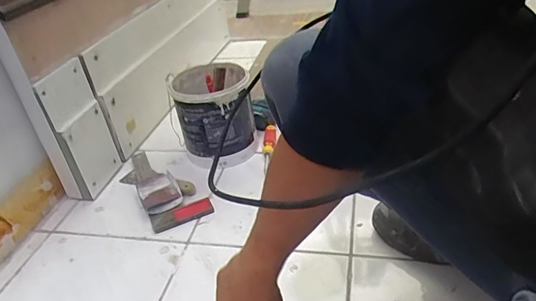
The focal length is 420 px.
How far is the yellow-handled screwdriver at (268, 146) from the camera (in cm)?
104.1
